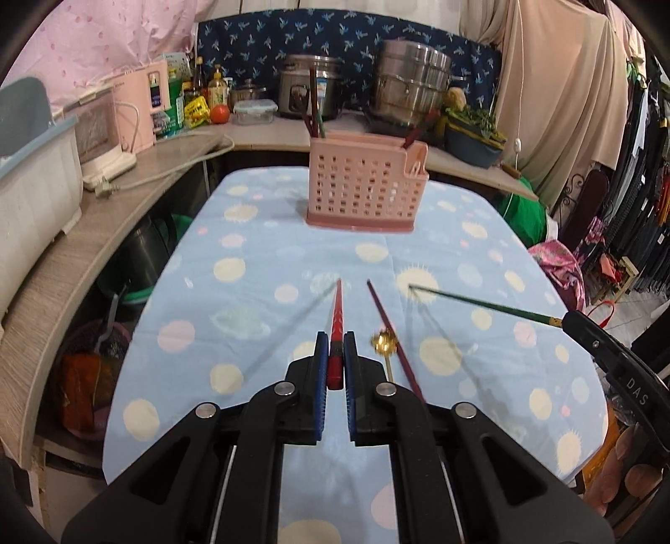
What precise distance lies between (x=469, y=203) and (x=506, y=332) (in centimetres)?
38.7

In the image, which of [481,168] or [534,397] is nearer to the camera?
[534,397]

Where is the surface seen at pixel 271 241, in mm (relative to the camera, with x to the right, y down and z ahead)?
(-97, -45, 378)

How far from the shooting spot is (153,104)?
1.499ft

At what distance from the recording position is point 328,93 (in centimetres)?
76.8

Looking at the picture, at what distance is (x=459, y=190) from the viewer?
0.62 m

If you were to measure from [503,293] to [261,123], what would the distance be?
2.770 ft

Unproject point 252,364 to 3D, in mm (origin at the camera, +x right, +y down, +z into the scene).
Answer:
(-84, 94, 239)

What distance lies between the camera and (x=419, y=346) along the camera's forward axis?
0.896ft

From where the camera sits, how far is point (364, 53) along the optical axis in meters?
0.82

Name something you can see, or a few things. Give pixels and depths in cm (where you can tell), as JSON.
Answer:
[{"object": "dark maroon chopstick", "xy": [403, 358], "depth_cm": 25.7}, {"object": "glossy red chopstick", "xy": [337, 308]}, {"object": "dotted cloth tabletop", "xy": [260, 293], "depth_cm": 30.5}, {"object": "perforated pink plastic holder", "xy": [362, 193], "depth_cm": 37.5}]

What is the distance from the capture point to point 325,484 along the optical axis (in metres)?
0.16

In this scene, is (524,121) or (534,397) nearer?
(534,397)

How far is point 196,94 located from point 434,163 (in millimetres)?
907

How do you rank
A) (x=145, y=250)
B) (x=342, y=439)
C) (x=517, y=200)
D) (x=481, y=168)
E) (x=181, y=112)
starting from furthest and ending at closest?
1. (x=517, y=200)
2. (x=481, y=168)
3. (x=181, y=112)
4. (x=145, y=250)
5. (x=342, y=439)

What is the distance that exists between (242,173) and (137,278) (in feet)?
1.17

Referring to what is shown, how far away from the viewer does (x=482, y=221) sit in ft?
1.66

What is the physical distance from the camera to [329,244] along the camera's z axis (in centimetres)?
38.3
